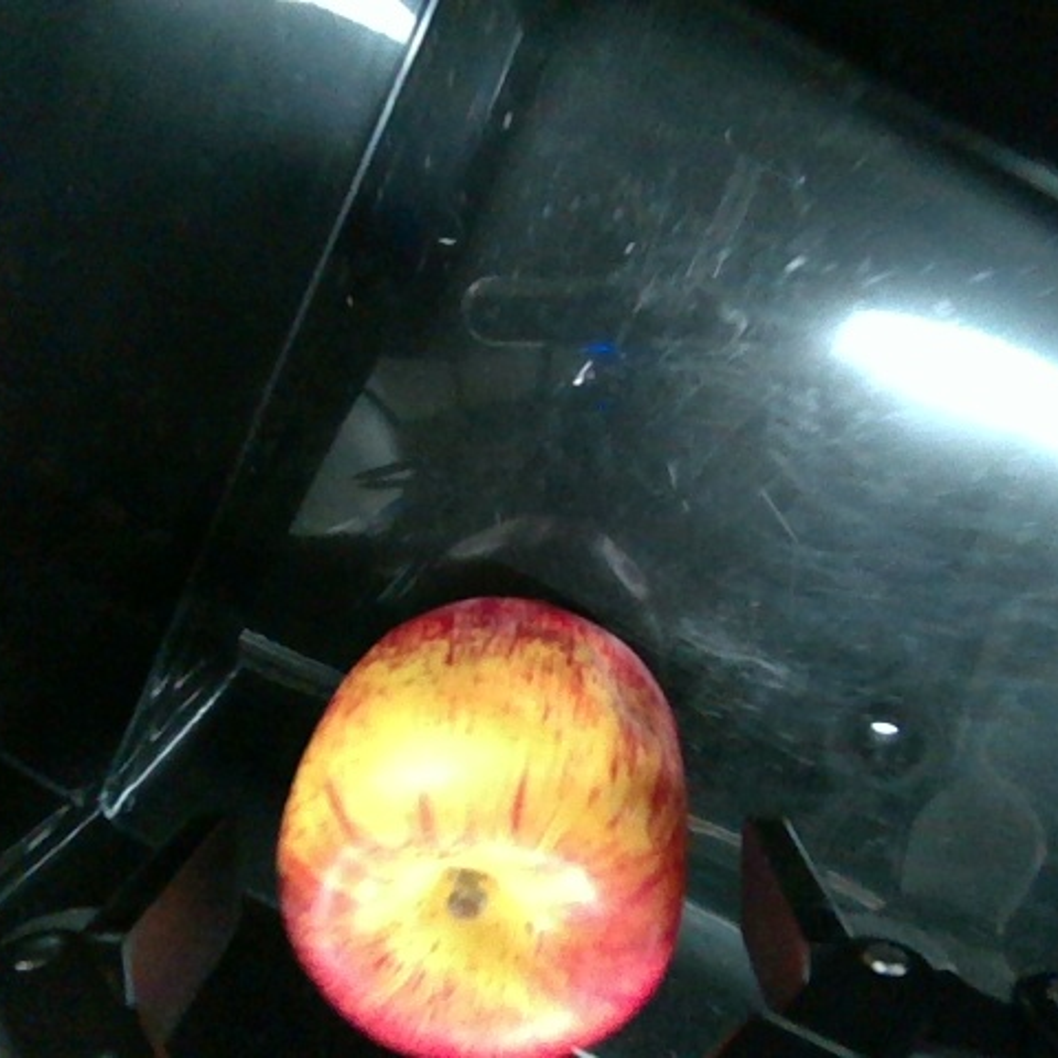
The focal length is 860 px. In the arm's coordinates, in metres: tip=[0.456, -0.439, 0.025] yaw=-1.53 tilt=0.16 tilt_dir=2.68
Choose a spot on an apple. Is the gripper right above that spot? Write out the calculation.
Apple: pixel (483, 843)
Going straight down, the gripper lands at: (488, 861)
Offset right in the picture ≈ 0.005 m
Offset up in the picture ≈ 0.029 m
Picture right, in the arm's axes = (cos(yaw), sin(yaw)) = (cos(-1.53), sin(-1.53)) = (0.041, -0.999)
Picture up, in the arm's axes = (-sin(yaw), cos(yaw)) = (0.999, 0.041)
Move = offset right × picture right + offset up × picture up = 0.005 × (0.041, -0.999) + 0.029 × (0.999, 0.041) = (0.029, -0.004) m
New position = tip + move = (0.456, -0.439) + (0.029, -0.004) = (0.485, -0.443) m
Distance to move = √(0.029² + (-0.004)²) = 0.029 m
Lined up (within 0.02 m)? 0.029 ≥ 0.02, so no
